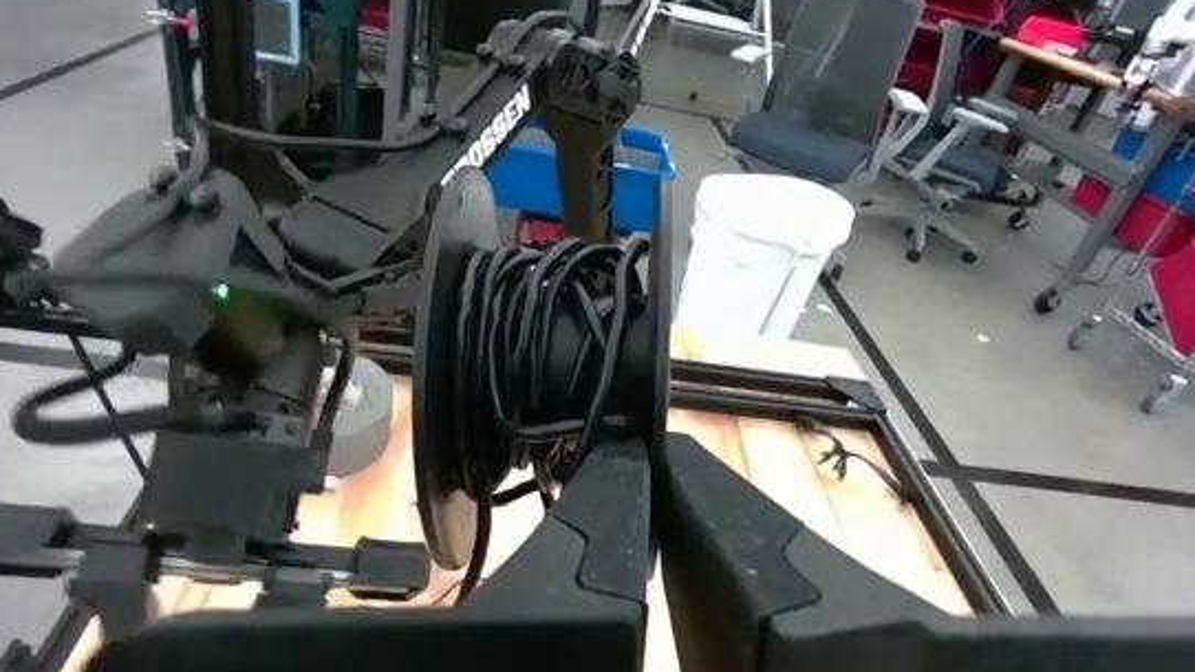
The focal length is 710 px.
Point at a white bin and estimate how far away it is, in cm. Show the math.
Location: (770, 230)
Edges: (690, 246), (820, 269)
Span in pixels = √((820 - 690)² + (269 - 246)²) = 132 px
True span ≈ 37.4 cm
Depth = focal length · true span / span in pixels = 710 · 37.4 / 132 = 201.2 cm
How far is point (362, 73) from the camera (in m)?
2.669
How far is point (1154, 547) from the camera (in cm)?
201.9
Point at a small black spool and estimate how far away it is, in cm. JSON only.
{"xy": [466, 219], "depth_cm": 13.2}
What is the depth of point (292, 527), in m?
0.317
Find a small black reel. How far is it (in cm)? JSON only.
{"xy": [541, 369], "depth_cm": 12.4}
